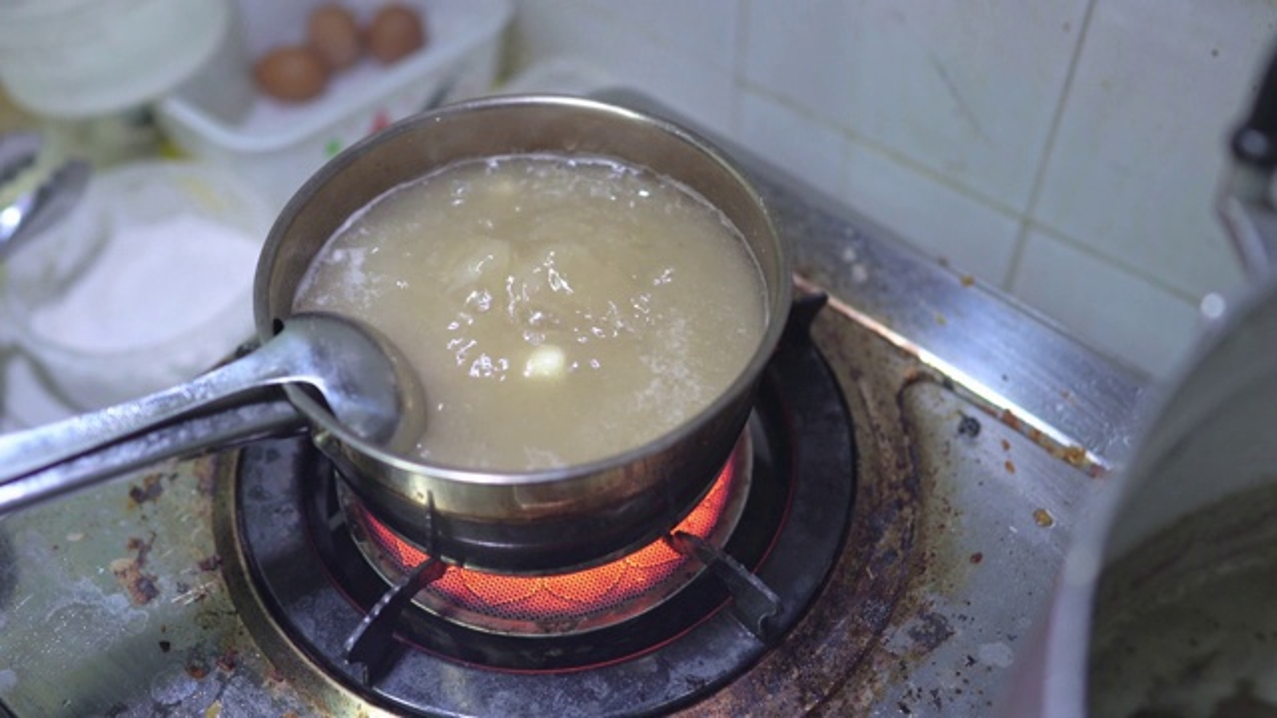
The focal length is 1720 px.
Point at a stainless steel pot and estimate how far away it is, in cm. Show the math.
Position in the image: (539, 495)
Endpoints: (475, 104), (575, 563)
Span in the image = sqrt((575 - 475)^2 + (563 - 104)^2) = 470 px
True span: about 15.5 cm
Distance = focal length * true span / span in the image = 1720 * 15.5 / 470 = 56.7 cm
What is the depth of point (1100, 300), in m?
0.768
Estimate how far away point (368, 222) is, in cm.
63.6
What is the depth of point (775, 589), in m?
0.593
